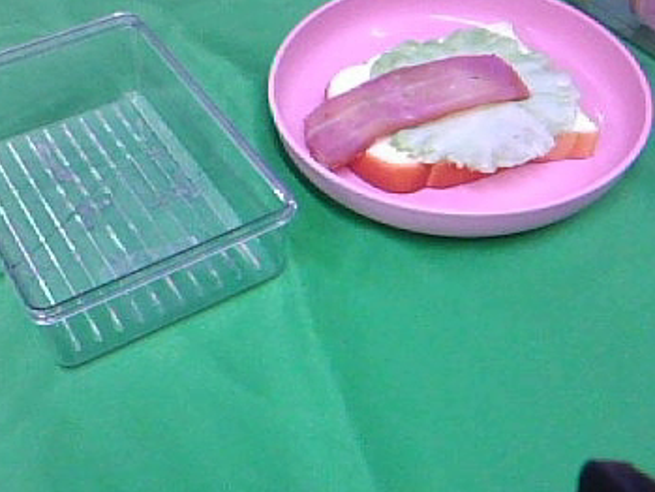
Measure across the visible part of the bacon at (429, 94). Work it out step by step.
Real span ≈ 12.1 cm
Edges: (306, 140), (507, 66)
Span in the image = sqrt((507 - 306)^2 + (140 - 66)^2) = 214 px
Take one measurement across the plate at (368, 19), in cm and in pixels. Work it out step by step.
Real span ≈ 20.8 cm
Edges: (271, 106), (652, 106)
Span in the image = 652 - 271 = 381 px
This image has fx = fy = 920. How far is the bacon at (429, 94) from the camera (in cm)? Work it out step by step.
Distance = focal length * real span / span in the image = 920 * 12.1 / 214 = 52.0 cm
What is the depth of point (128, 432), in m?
0.41
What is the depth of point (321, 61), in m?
0.56
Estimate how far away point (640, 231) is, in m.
0.49
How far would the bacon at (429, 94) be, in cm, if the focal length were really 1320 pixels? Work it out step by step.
Distance = focal length * real span / span in the image = 1320 * 12.1 / 214 = 74.6 cm
